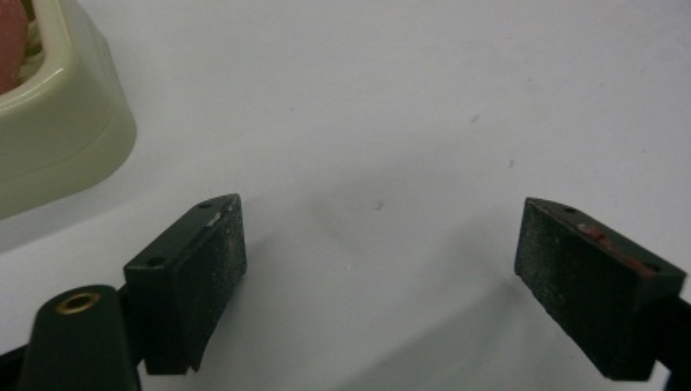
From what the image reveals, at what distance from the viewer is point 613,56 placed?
158 millimetres

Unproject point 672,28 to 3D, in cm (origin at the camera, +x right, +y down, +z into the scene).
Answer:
(15.8, -8.0, 16.9)

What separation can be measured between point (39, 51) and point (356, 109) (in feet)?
0.359

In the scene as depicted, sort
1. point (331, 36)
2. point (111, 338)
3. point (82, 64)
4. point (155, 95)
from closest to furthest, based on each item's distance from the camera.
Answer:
point (111, 338), point (82, 64), point (155, 95), point (331, 36)

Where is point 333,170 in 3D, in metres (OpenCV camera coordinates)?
(-0.004, -0.008, 0.118)

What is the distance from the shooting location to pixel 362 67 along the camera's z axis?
0.472 feet

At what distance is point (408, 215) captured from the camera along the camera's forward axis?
0.367 feet

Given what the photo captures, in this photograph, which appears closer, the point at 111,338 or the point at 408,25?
the point at 111,338

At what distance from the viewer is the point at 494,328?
0.096 meters

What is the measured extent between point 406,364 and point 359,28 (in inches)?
5.32

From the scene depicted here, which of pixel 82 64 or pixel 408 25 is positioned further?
pixel 408 25

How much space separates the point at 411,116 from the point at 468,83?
0.104 feet

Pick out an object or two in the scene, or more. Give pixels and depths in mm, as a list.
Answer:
- dish [61, 134]: 95 mm

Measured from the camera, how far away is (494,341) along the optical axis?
0.095 m

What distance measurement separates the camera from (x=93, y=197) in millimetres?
109

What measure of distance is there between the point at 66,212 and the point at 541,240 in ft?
0.433

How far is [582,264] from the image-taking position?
0.070m

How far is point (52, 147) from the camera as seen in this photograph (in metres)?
0.096
